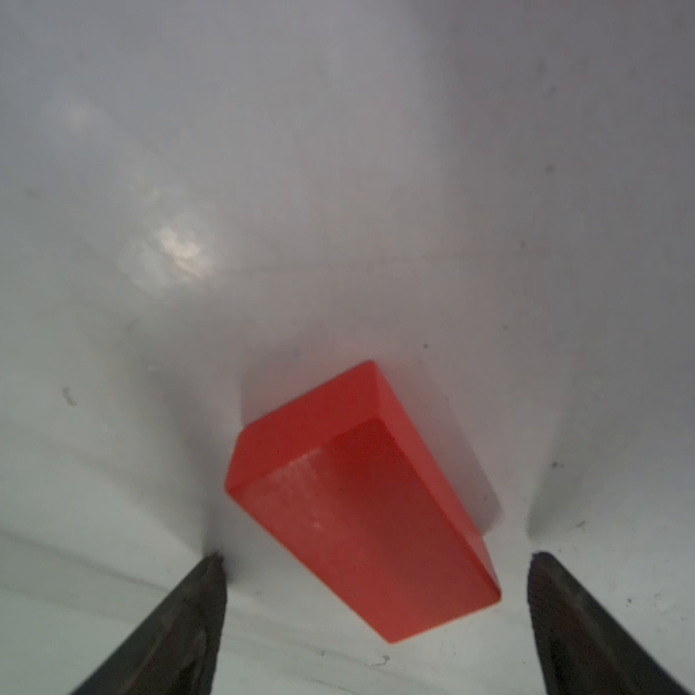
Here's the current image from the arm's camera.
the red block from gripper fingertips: 33 millimetres
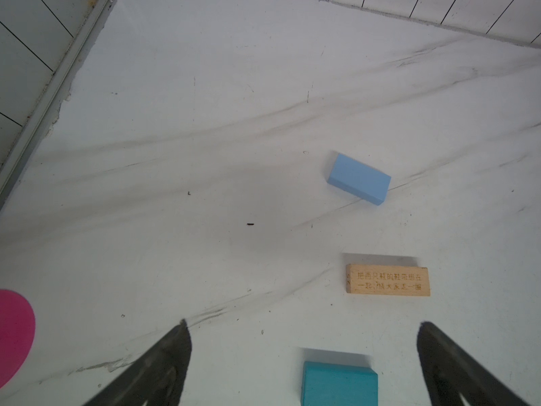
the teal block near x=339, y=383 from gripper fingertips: 127 millimetres
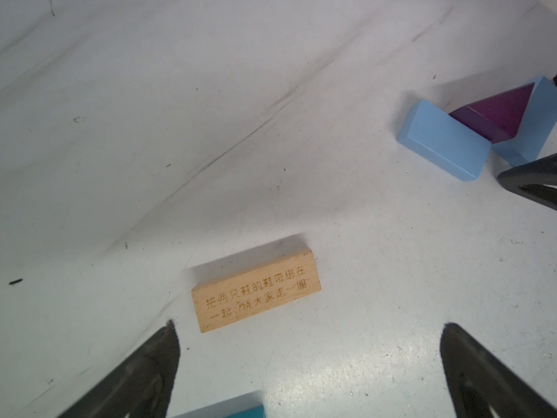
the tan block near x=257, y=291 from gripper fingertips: 68 millimetres
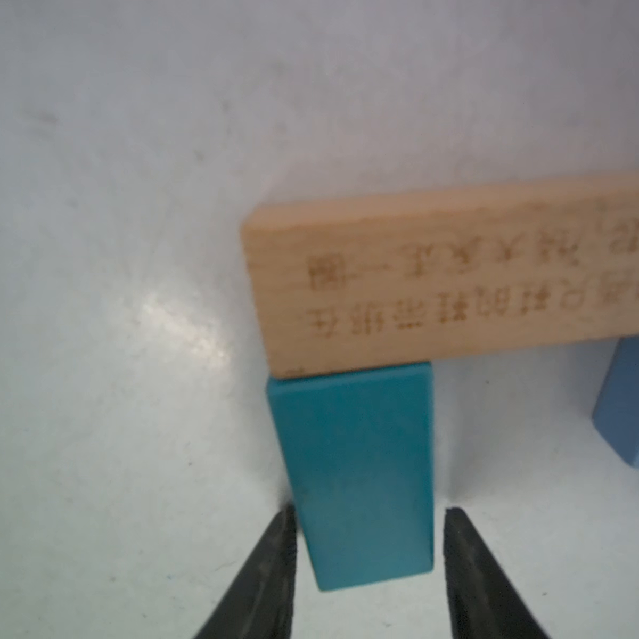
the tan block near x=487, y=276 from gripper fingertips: 72 millimetres
